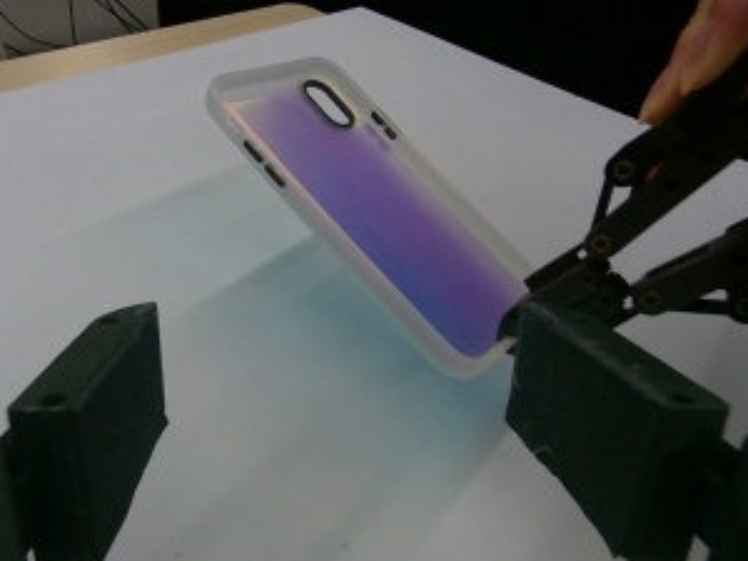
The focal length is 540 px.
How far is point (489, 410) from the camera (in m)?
0.230
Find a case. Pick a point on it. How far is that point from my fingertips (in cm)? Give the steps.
Where the fingertips would meet: pixel (342, 335), depth ≈ 11.4 cm
Case: pixel (385, 218), depth ≈ 21.9 cm
Ahead = object depth - fingertip depth = 21.9 - 11.4 = 10.5 cm
Right of the fingertips ≈ 2.7 cm
Down from the fingertips ≈ -4.1 cm
Straight-line distance = √(ahead² + right² + down²) = √(10.5² + 2.7² + (-4.1)²) = 11.6 cm
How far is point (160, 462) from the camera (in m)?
0.194
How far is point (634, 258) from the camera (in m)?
0.322
